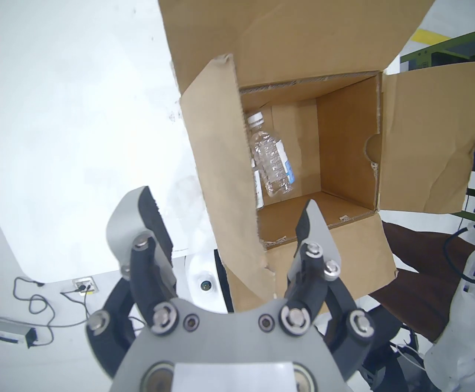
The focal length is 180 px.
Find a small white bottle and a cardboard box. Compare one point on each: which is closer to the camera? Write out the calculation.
Small white bottle: pixel (272, 163), depth ~ 36.0 cm
Cardboard box: pixel (368, 142), depth ~ 30.5 cm
Depths: 30.5 < 36.0
Closer to the camera: cardboard box
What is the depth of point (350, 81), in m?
0.28
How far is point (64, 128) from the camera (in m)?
0.31
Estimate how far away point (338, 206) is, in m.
0.36
